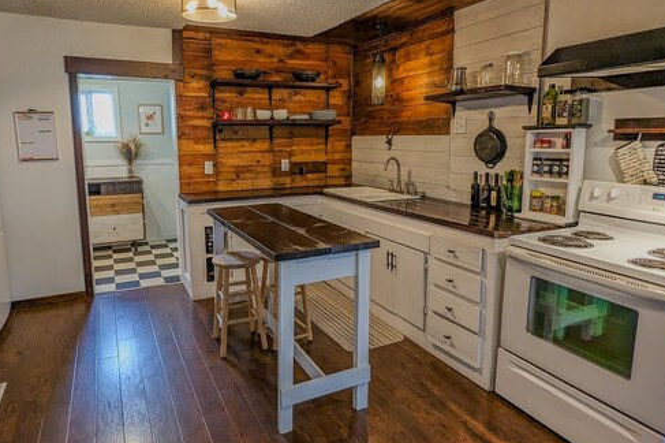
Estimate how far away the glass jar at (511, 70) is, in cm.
266.4
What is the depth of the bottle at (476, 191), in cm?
296.9
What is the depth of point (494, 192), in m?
2.832
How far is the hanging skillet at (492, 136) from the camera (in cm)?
292.8
